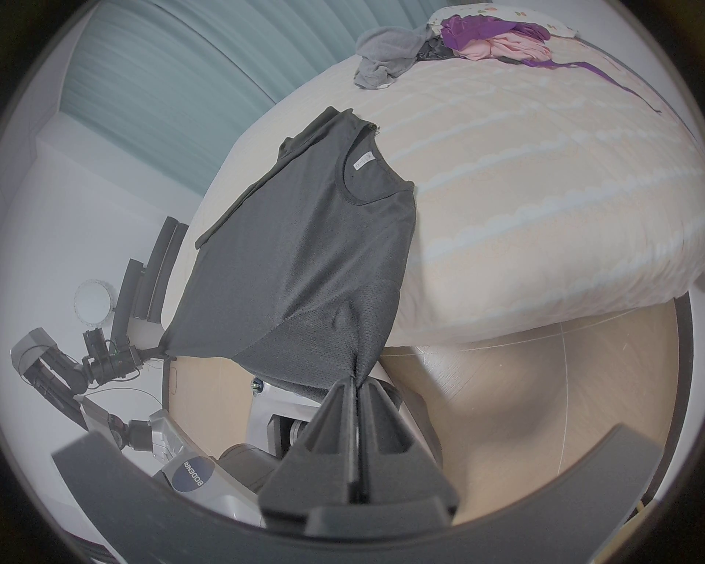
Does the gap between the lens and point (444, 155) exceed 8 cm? Yep.
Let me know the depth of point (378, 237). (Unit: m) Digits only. 0.180
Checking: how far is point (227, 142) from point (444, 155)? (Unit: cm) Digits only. 223.0
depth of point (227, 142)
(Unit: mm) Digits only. 1424
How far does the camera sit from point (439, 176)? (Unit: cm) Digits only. 17.4
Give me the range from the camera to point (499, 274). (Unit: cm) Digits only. 12.4
